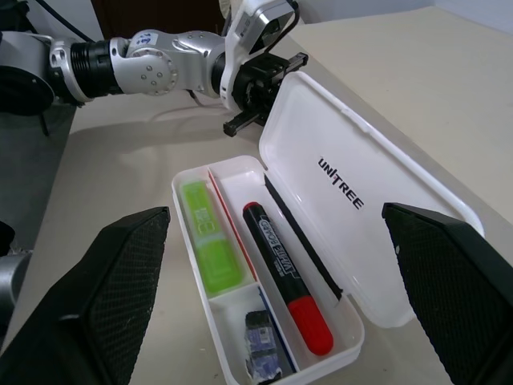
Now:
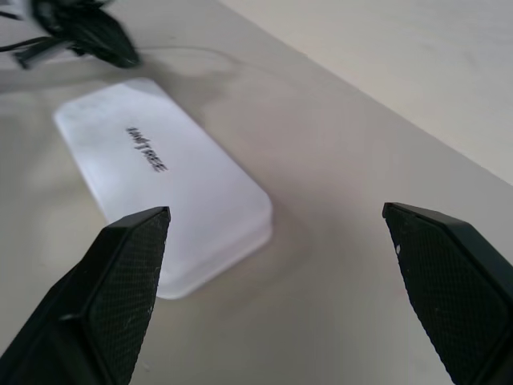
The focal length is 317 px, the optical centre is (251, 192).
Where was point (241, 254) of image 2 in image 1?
[328, 369]
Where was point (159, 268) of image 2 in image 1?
on the gripper
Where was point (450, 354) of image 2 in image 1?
on the gripper
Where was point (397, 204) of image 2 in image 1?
on the gripper
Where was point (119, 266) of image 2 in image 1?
on the gripper
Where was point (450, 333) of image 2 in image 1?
on the gripper
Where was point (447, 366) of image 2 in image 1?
on the gripper
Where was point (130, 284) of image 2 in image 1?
on the gripper
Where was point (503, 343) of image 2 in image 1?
on the gripper
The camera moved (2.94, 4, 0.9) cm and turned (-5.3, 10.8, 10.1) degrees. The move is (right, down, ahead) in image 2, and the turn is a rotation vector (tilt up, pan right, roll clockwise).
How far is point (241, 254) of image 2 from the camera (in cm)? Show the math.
Same point in image 1: (328, 369)
Lens distortion: small
With the camera's turn undone = (328, 369) rotated by (5.3, -10.8, -10.1) degrees = (290, 317)
Shift in y = 317 - 254 = 63 px
Pixels from centre = 317 - 192 = 125 px
Depth = (focal length × move down - pixels from centre × move ahead) / shift = (317 × 4 - 125 × 0.9) / 63 = (1268 - 112.5) / 63 = 1155.5 / 63 = 18.3 cm
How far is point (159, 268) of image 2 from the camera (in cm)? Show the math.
Same point in image 1: it moves with the camera, so can't triangulate
Estimated depth ≈ 9.5 cm
